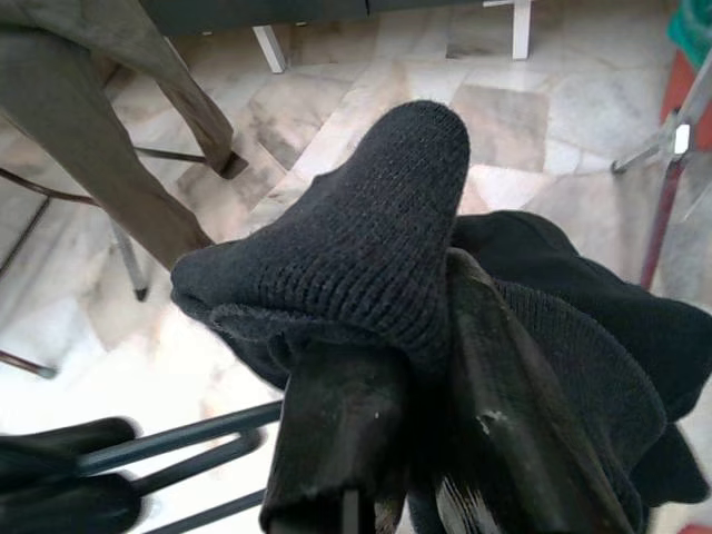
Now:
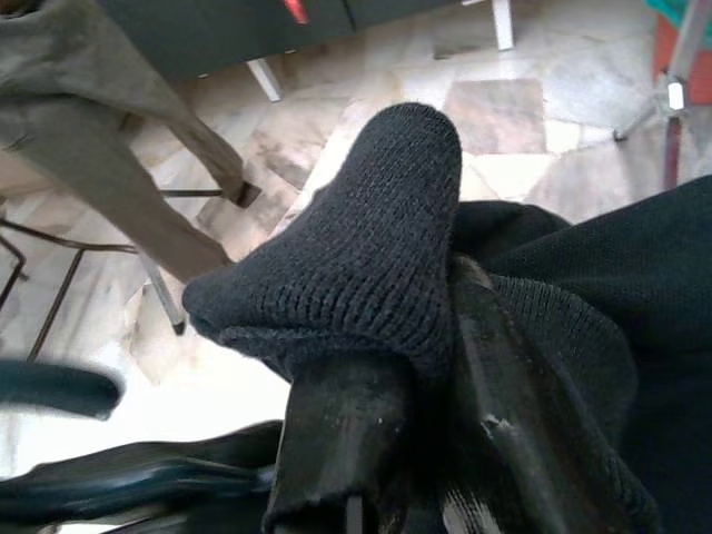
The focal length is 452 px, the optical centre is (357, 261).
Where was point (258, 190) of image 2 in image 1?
[245, 163]
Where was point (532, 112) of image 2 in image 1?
[535, 128]
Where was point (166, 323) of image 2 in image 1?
[128, 287]
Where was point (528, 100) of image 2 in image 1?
[533, 115]
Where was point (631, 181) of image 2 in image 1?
[622, 215]
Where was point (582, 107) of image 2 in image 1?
[586, 131]
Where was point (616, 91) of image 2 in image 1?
[622, 122]
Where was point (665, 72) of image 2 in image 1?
[676, 112]
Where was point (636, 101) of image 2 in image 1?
[640, 136]
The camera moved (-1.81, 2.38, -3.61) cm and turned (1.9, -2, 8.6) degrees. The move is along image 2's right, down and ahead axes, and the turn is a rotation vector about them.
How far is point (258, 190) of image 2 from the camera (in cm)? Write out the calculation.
In image 1: (245, 163)
Lens distortion: small
Corrected for the turn = (245, 163) rotated by (-1.9, 2, -8.6) degrees = (250, 196)
Parallax in x = 250 - 258 = -8 px, too small to triangulate
Depth ≈ 134.7 cm
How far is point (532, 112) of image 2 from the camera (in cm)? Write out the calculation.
In image 1: (535, 128)
Lens distortion: small
Corrected for the turn = (535, 128) rotated by (-1.9, 2, -8.6) degrees = (531, 116)
Parallax in y = 116 - 112 = 4 px, too small to triangulate
Depth ≈ 112.0 cm
